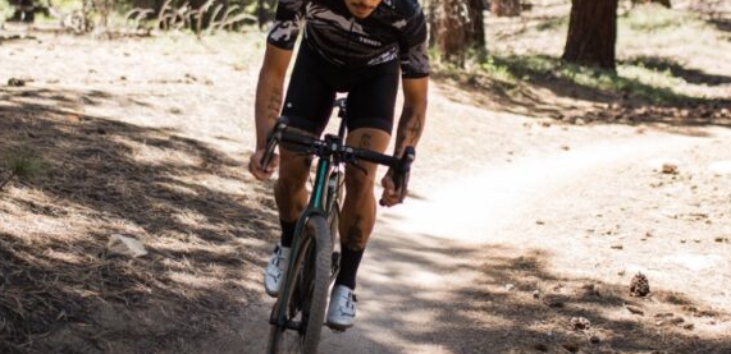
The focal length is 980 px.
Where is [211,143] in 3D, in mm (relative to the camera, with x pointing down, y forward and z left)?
(-342, 9974, 1575)

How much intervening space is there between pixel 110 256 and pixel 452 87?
10.4 metres

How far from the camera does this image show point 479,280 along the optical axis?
7494 mm

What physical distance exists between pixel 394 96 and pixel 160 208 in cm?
275

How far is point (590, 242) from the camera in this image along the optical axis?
27.7 ft

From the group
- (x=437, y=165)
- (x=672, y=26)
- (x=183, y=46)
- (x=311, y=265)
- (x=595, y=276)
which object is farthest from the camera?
(x=672, y=26)

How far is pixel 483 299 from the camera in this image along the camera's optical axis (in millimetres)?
7026

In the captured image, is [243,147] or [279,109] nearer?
[279,109]

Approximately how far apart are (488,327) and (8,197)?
11.0ft

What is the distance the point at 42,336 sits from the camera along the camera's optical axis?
5.10 metres

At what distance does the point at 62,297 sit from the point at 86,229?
1.15m

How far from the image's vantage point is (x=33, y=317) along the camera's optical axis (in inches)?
206

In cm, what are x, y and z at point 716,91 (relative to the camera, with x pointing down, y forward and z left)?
(-176, 2016, -721)

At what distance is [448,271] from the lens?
7.73 meters

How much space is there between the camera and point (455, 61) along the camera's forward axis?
694 inches

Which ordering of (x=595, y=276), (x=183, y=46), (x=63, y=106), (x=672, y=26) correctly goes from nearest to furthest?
(x=595, y=276) → (x=63, y=106) → (x=183, y=46) → (x=672, y=26)

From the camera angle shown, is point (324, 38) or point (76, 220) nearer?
point (324, 38)

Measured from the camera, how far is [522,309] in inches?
267

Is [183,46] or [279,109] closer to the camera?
[279,109]

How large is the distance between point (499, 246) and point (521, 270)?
81 centimetres

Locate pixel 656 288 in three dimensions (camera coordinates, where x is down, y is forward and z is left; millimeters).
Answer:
(807, 7119, -2106)

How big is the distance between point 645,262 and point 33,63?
838 cm

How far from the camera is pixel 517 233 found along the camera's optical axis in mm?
8926
